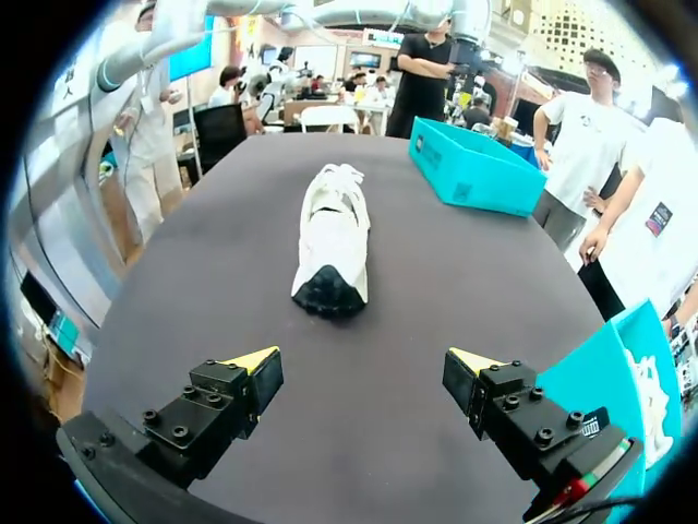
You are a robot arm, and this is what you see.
**Question:** How much farther into the scene does the point at x=349, y=146 lie than the point at x=230, y=224?
[A] 36.2 cm [B] 55.9 cm [C] 15.3 cm [D] 23.5 cm
**Answer:** [A]

**Question:** Report the depth value at the point at x=349, y=411.
[A] 9.1 cm [B] 19.0 cm
**Answer:** [B]

**Question:** For my depth test, please say which of the point at x=431, y=156 and the point at x=428, y=370 is the farther object.
[A] the point at x=428, y=370 [B] the point at x=431, y=156
**Answer:** [B]

**Question:** Quick one: depth of the point at x=312, y=350?
[A] 6.5 cm [B] 3.4 cm [C] 12.2 cm [D] 23.1 cm
**Answer:** [D]

**Question:** How far does the point at x=349, y=411 sit from the point at x=312, y=350?
[A] 29.9 cm [B] 3.8 cm [C] 15.0 cm [D] 7.6 cm
**Answer:** [D]

**Question:** From the point at x=230, y=224, how far is the point at x=428, y=370?
[A] 81.5 cm [B] 39.5 cm [C] 9.3 cm [D] 19.2 cm
**Answer:** [B]

**Question:** distance from camera to the point at x=326, y=301?
[A] 25.6 cm [B] 16.5 cm [C] 10.6 cm
**Answer:** [A]

**Question:** How far is the point at x=326, y=301 located from the point at x=349, y=146?
[A] 66.5 cm [B] 33.2 cm
**Answer:** [A]

